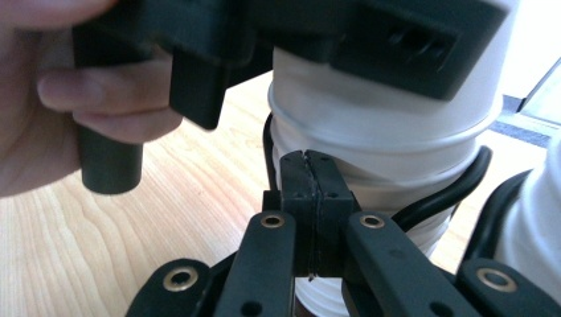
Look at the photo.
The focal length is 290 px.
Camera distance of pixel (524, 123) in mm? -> Pixel (524, 123) sits about 1320 mm away.
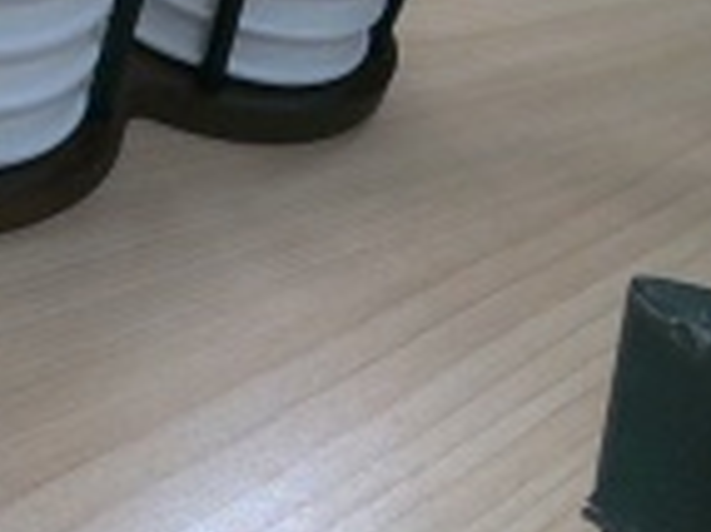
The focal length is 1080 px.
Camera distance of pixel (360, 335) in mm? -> Pixel (360, 335) sits about 260 mm away.
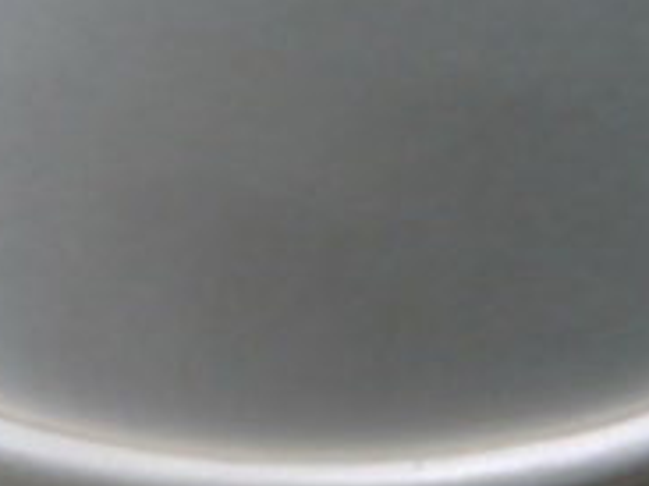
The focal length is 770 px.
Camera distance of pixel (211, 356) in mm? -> Pixel (211, 356) sits about 44 mm away.
